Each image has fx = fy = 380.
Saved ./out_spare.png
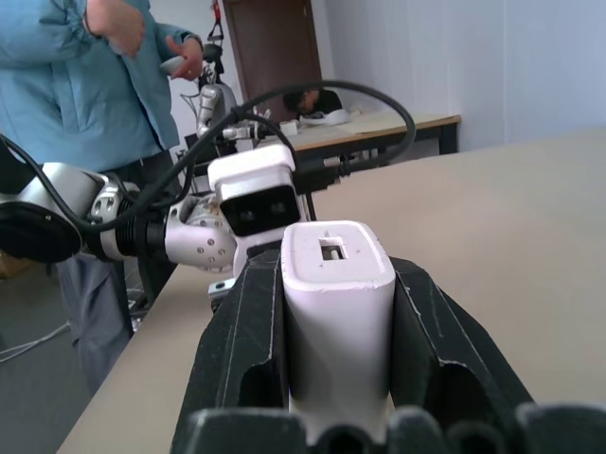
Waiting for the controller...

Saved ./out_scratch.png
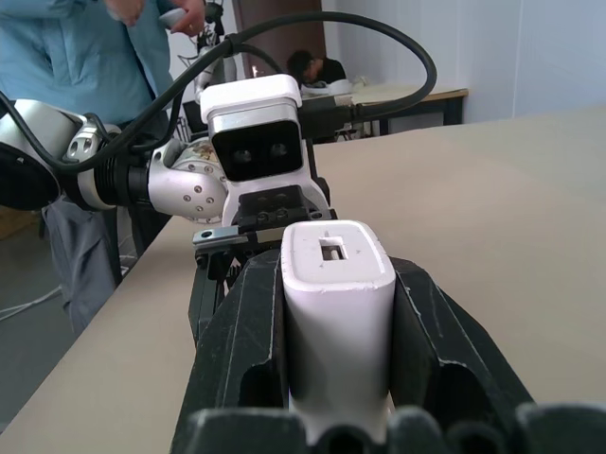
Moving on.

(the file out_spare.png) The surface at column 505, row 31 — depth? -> Approximately 942mm
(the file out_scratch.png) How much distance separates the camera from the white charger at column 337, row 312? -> Approximately 70mm
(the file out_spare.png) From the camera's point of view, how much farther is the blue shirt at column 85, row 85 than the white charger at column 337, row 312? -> Approximately 822mm
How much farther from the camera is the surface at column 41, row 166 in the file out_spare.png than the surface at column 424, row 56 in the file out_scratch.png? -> 102mm
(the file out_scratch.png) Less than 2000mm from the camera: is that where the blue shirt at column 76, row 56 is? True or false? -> True
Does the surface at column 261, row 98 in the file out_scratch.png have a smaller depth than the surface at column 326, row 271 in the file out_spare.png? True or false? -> False
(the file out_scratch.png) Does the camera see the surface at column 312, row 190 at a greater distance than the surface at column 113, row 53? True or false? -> False
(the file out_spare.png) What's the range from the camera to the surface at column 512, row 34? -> Approximately 922mm
